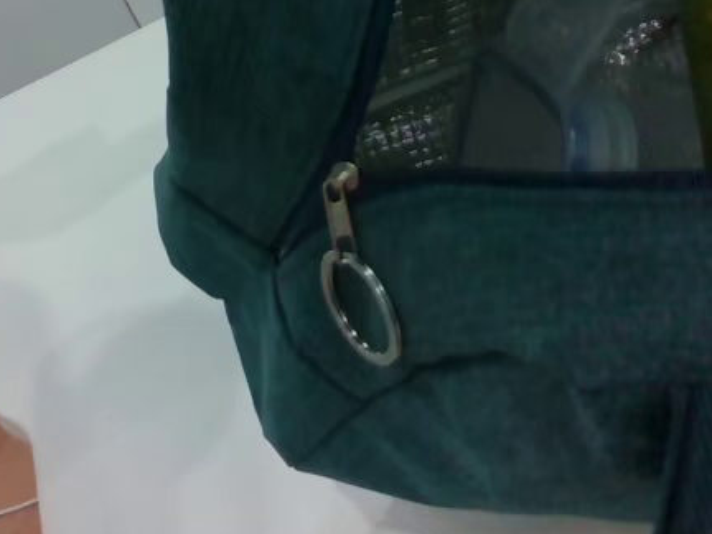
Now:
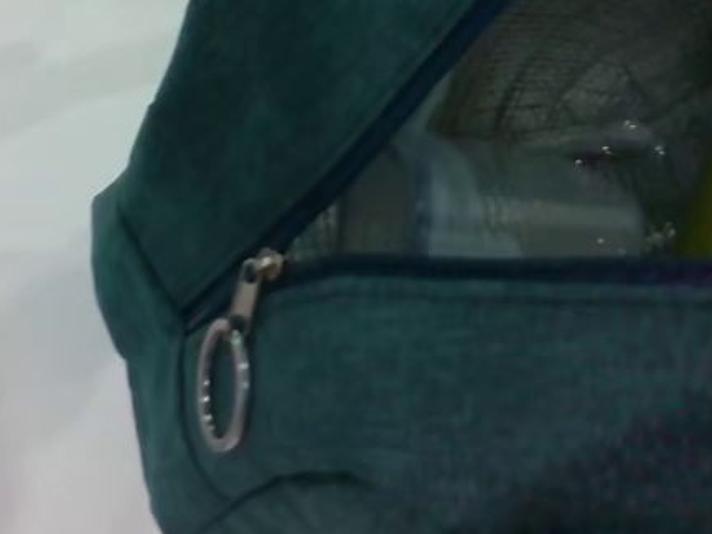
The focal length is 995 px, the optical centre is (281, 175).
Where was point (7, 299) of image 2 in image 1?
[103, 354]
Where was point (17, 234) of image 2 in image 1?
[100, 297]
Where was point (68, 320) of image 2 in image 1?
[163, 359]
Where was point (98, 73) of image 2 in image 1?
[143, 145]
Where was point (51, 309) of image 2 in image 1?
[145, 352]
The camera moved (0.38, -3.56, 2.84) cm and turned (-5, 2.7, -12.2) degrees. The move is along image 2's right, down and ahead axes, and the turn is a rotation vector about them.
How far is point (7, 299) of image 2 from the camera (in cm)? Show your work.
Match in image 1: (103, 354)
Lens distortion: small
With the camera's turn undone = (103, 354) rotated by (5, -2.7, 12.2) degrees = (32, 221)
Shift in y = 221 - 299 = -78 px
Pixels from centre = 221 - 175 = 46 px
Depth = (focal length · move down - pixels from centre · move ahead) / shift = (995 · (-3.56) - 46 · 2.84) / (-78) = (-3542.2 - 130.64) / (-78) = -3672.84 / (-78) = 47.1 cm
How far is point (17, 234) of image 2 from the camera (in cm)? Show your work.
Match in image 1: (100, 297)
Lens distortion: small
With the camera's turn undone = (100, 297) rotated by (5, -2.7, 12.2) degrees = (40, 165)
Shift in y = 165 - 234 = -69 px
Pixels from centre = 165 - 175 = -10 px
Depth = (focal length · move down - pixels from centre · move ahead) / shift = (995 · (-3.56) - (-10) · 2.84) / (-69) = (-3542.2 - (-28.4)) / (-69) = -3513.8 / (-69) = 50.9 cm
